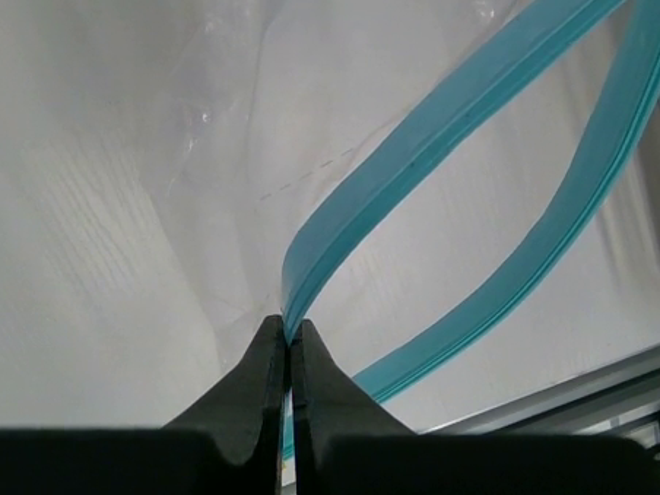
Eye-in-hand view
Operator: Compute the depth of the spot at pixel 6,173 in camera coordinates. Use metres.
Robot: 0.287 metres.
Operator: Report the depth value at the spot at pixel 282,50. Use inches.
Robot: 11.6 inches.
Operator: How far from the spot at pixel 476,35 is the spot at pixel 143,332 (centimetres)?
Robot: 24.8 centimetres.
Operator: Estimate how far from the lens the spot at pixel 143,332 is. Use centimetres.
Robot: 32.6 centimetres.
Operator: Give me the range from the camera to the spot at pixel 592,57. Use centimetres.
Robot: 32.2 centimetres.
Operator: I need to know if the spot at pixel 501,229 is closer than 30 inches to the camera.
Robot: Yes.
